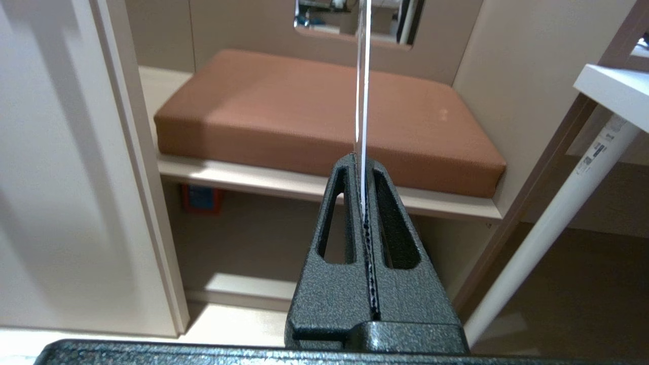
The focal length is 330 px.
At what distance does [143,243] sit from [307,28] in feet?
2.278

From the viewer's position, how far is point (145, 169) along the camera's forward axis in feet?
1.654

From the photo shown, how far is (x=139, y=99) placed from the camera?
1.521 ft

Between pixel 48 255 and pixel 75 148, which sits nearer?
pixel 75 148

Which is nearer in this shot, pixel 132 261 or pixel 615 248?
pixel 132 261

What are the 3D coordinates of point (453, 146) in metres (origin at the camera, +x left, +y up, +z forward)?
(-0.252, 0.074, 0.651)

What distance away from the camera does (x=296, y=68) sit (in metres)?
0.883

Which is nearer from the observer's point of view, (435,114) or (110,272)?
(110,272)

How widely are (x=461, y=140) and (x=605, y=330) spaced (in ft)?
2.747

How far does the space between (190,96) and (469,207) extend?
0.605 metres

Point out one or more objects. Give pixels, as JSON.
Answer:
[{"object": "sign", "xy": [361, 76]}]

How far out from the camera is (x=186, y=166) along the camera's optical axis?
0.633 meters

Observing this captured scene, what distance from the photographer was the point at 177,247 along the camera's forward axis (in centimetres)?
90.8

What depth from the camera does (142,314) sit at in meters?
0.709

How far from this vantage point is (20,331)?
2.421ft

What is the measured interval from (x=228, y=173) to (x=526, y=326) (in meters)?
0.948

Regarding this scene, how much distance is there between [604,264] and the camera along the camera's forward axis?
1183 millimetres

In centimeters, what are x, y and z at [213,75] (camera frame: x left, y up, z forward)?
(26.6, 25.1, 76.2)
